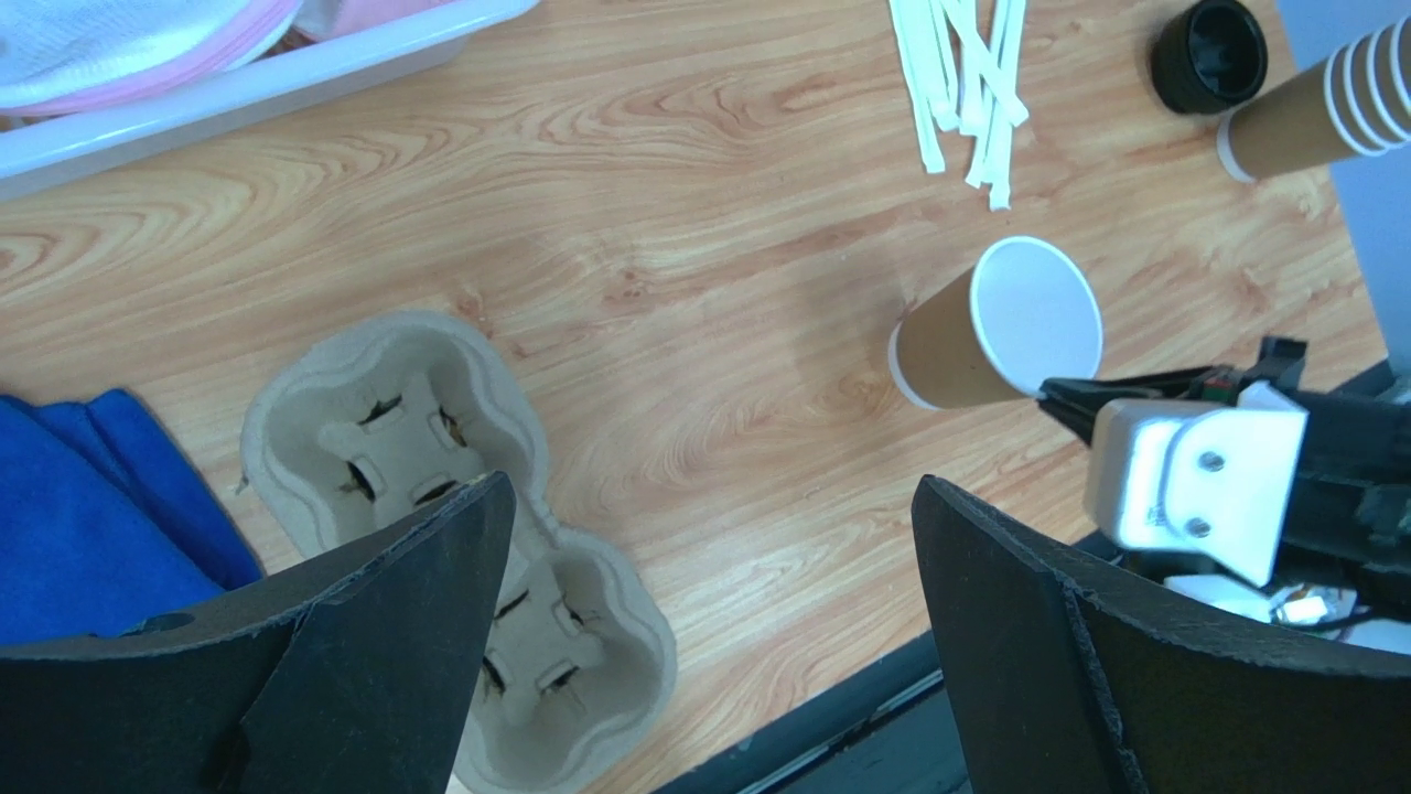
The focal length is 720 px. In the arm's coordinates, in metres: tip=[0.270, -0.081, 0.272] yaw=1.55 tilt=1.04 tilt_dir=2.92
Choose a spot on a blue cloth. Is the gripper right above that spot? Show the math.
Blue cloth: at (125, 549)
Spot straight below the gripper: (555, 495)
Error right in the image ≈ -0.183 m
Error up in the image ≈ -0.026 m
Image right, in the arm's axes = (cos(yaw), sin(yaw)) = (cos(1.55), sin(1.55)) = (0.021, 1.000)
Image up, in the arm's axes = (-sin(yaw), cos(yaw)) = (-1.000, 0.021)
Move = error right × image right + error up × image up = -0.183 × (0.021, 1.000) + (-0.026) × (-1.000, 0.021) = (0.022, -0.184) m
Target = tip + move = (0.270, -0.081) + (0.022, -0.184) = (0.292, -0.265) m
Length of the move = √(0.022² + (-0.184)²) = 0.185 m
Lined up (within 0.02 m)? 0.185 ≥ 0.02, so no
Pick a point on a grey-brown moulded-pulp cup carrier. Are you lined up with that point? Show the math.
Grey-brown moulded-pulp cup carrier: at (394, 415)
Spot straight below the gripper: (555, 495)
Error right in the image ≈ -0.081 m
Error up in the image ≈ 0.035 m
Image right, in the arm's axes = (cos(yaw), sin(yaw)) = (cos(1.55), sin(1.55)) = (0.021, 1.000)
Image up, in the arm's axes = (-sin(yaw), cos(yaw)) = (-1.000, 0.021)
Move = error right × image right + error up × image up = -0.081 × (0.021, 1.000) + 0.035 × (-1.000, 0.021) = (-0.037, -0.080) m
Target = tip + move = (0.270, -0.081) + (-0.037, -0.080) = (0.233, -0.161) m
Length of the move = √((-0.037)² + (-0.080)²) = 0.088 m
Lined up (within 0.02 m)? 0.088 ≥ 0.02, so no
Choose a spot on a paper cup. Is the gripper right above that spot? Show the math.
Paper cup: at (952, 345)
Spot straight below the gripper: (555, 495)
Error right in the image ≈ 0.191 m
Error up in the image ≈ 0.081 m
Image right, in the arm's axes = (cos(yaw), sin(yaw)) = (cos(1.55), sin(1.55)) = (0.021, 1.000)
Image up, in the arm's axes = (-sin(yaw), cos(yaw)) = (-1.000, 0.021)
Move = error right × image right + error up × image up = 0.191 × (0.021, 1.000) + 0.081 × (-1.000, 0.021) = (-0.077, 0.193) m
Target = tip + move = (0.270, -0.081) + (-0.077, 0.193) = (0.193, 0.112) m
Length of the move = √((-0.077)² + 0.193²) = 0.208 m
Lined up (within 0.02 m)? 0.208 ≥ 0.02, so no
